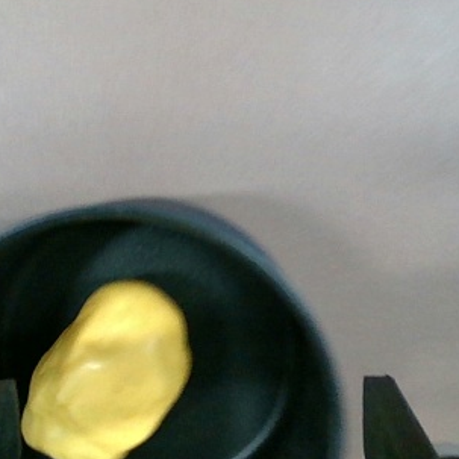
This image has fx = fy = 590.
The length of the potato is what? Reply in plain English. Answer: The physical length of the potato comes to roughly 8 centimeters.
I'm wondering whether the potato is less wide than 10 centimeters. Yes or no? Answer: Yes
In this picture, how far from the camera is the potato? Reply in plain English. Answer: The z-distance from the camera to the potato is 23 centimeters.
